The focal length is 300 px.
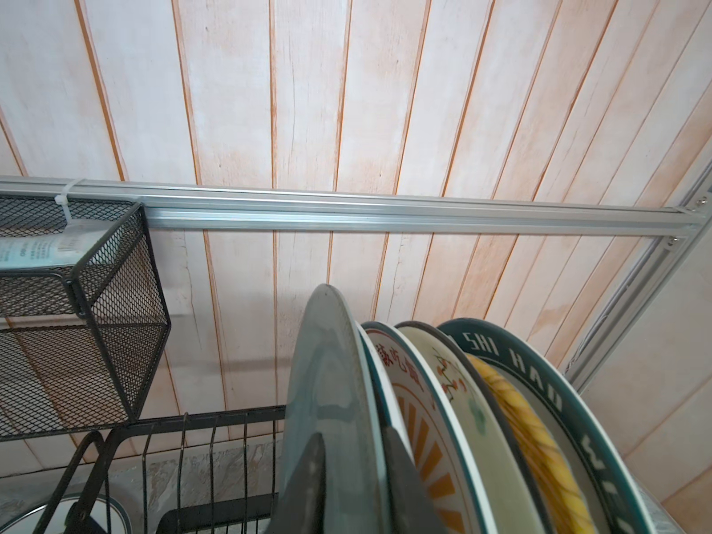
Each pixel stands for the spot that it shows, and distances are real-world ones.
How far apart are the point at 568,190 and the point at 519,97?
0.158 metres

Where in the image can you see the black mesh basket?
(111, 324)

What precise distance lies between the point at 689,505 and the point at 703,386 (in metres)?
0.194

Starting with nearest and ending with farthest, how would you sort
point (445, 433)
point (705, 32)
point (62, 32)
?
point (445, 433)
point (62, 32)
point (705, 32)

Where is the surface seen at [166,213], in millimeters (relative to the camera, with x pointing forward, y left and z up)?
(273, 173, 45)

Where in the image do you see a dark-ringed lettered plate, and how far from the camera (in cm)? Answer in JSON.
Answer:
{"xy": [536, 370], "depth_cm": 14.6}

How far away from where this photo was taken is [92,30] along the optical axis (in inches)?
9.35

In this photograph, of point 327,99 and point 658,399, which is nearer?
point 327,99

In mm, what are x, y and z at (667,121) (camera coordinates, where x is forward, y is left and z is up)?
(404, -411, 179)

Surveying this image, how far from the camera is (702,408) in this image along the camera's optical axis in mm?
477

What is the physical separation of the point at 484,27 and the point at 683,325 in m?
0.556

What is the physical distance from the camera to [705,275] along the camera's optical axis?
0.474 meters

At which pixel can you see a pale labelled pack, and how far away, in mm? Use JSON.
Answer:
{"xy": [18, 252], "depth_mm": 195}

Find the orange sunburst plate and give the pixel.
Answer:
(419, 442)

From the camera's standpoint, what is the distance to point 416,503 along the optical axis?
6.3cm

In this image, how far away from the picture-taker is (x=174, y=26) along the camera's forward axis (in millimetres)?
249

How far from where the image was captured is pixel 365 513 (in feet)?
0.234

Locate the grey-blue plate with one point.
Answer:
(328, 370)

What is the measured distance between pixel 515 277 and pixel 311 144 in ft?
1.239

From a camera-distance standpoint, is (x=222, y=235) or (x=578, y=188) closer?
(x=222, y=235)

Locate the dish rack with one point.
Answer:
(212, 427)

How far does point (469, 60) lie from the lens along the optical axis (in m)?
0.317

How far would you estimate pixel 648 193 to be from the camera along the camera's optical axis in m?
0.458
